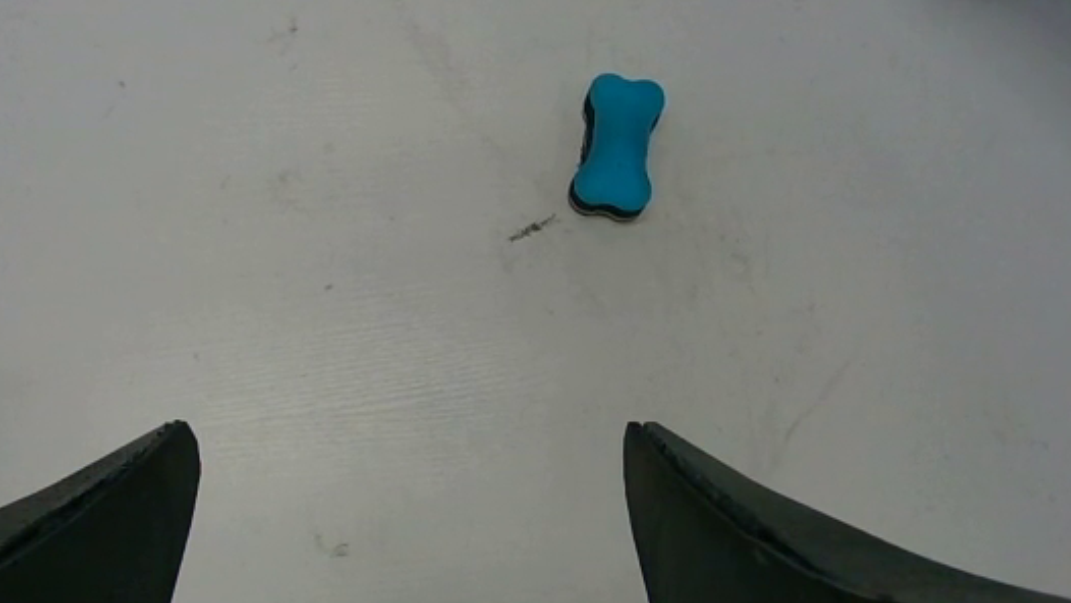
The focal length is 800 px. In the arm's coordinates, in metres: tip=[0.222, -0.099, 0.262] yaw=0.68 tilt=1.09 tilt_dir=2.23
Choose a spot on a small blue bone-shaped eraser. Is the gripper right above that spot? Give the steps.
Small blue bone-shaped eraser: at (622, 111)
Going straight down, the gripper lands at: (419, 486)
Gap right in the picture: about 0.099 m
Gap up in the picture: about 0.186 m
Picture right, in the arm's axes = (cos(yaw), sin(yaw)) = (cos(0.68), sin(0.68)) = (0.778, 0.629)
Picture up, in the arm's axes = (-sin(yaw), cos(yaw)) = (-0.629, 0.778)
Move = gap right * picture right + gap up * picture up = 0.099 * (0.778, 0.629) + 0.186 * (-0.629, 0.778) = (-0.040, 0.207) m
New position = tip + move = (0.222, -0.099) + (-0.040, 0.207) = (0.182, 0.108) m
Distance to move = sqrt((-0.040)^2 + 0.207^2) = 0.211 m
Lined up (within 0.02 m)? 0.211 >= 0.02, so no
